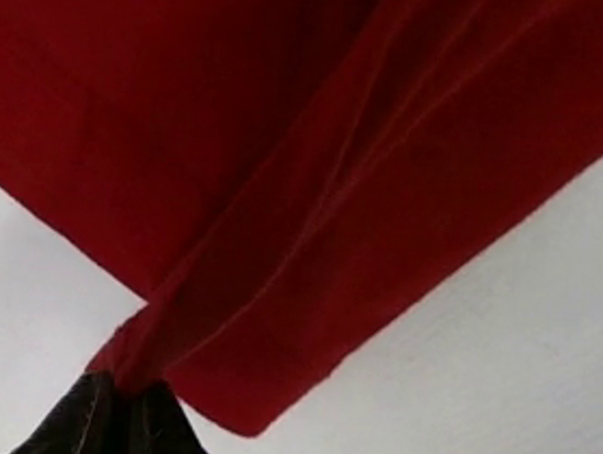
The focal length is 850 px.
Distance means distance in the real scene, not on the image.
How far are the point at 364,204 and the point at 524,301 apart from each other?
43 mm

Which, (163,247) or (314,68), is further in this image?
(163,247)

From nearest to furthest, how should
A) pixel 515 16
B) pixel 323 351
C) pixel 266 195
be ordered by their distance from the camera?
pixel 515 16 < pixel 266 195 < pixel 323 351

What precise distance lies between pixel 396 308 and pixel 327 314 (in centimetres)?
1.5

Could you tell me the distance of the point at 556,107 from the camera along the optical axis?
0.539ft

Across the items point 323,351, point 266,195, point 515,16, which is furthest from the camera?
point 323,351

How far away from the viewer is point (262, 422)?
209 mm

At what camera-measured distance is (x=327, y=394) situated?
0.208m

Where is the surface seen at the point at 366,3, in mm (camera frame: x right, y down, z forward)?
(11, -40, 160)

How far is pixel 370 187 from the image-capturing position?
173mm

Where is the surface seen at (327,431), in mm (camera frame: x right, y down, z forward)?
(6, 52, 214)

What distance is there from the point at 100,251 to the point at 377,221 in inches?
2.52

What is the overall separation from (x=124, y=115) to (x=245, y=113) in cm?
2.6

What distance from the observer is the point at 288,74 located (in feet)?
0.551

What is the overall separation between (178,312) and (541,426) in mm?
94

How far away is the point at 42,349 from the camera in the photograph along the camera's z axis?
210mm

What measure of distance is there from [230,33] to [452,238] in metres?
0.061

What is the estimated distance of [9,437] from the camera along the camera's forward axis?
0.743ft

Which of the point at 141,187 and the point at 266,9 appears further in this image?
the point at 141,187

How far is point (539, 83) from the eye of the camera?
16.2cm

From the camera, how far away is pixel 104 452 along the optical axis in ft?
0.328

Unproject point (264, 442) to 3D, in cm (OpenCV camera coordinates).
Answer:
(-1.0, 5.6, 21.8)

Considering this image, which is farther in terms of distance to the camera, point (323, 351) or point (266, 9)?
point (323, 351)
